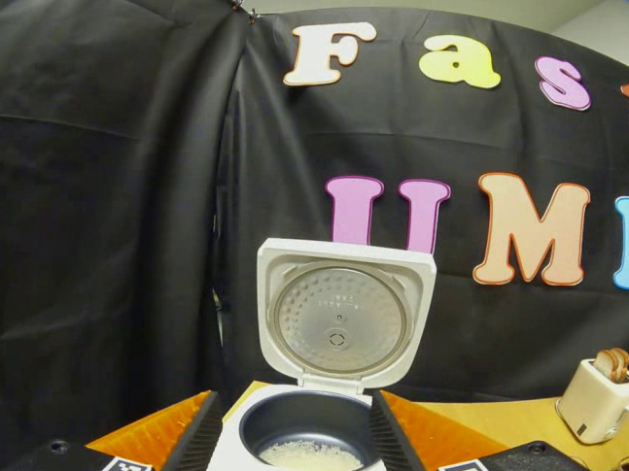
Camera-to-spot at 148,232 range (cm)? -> Approximately 58.9 cm.
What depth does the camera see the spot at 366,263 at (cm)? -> Approximately 37.2 cm.
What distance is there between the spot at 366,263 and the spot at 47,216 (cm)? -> Approximately 50.2 cm.
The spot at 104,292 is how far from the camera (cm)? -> Approximately 47.1 cm.
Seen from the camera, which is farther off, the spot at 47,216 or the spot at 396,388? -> The spot at 396,388.
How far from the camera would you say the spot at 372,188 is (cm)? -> Approximately 73.8 cm.
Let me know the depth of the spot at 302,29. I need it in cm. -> Approximately 78.3 cm.
